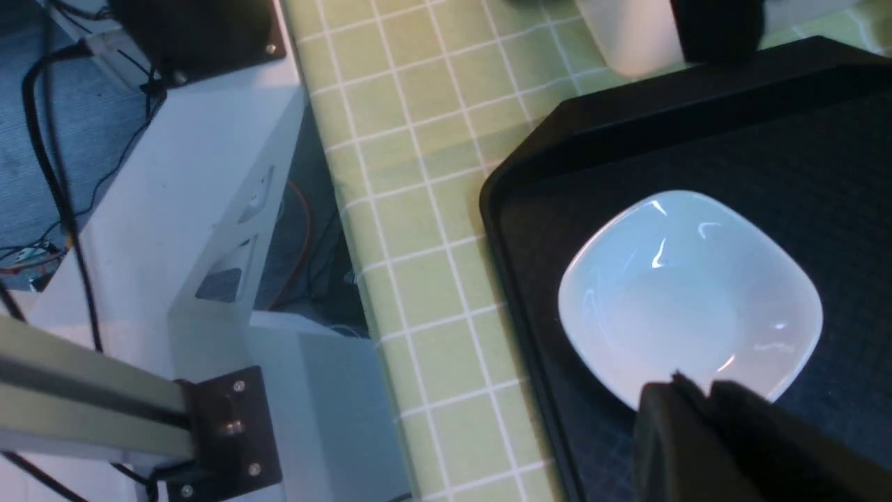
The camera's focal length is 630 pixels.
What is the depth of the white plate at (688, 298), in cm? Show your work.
Physical size: about 13.2 cm
Opposite edges: (597, 232), (780, 394)
Size in the image = sqrt((780 - 597)^2 + (394 - 232)^2) = 244 px
Distance from the camera = focal length * physical size / size in the image = 630 * 13.2 / 244 = 34.1 cm
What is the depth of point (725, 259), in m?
0.370
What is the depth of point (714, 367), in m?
0.352
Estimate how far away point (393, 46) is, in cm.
46.5
